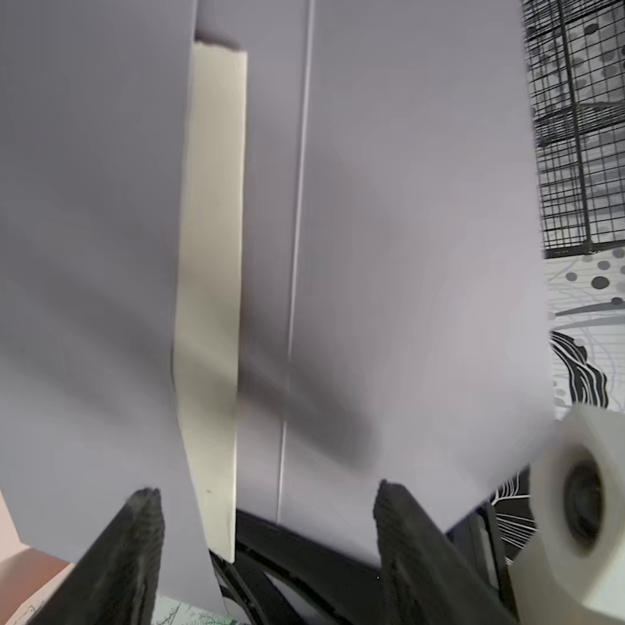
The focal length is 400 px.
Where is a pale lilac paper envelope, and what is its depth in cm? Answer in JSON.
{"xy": [54, 192], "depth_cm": 9.0}
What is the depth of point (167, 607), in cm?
42.0
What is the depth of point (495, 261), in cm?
7.4
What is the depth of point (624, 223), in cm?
43.9
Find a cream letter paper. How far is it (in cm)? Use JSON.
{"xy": [212, 286], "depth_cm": 9.2}
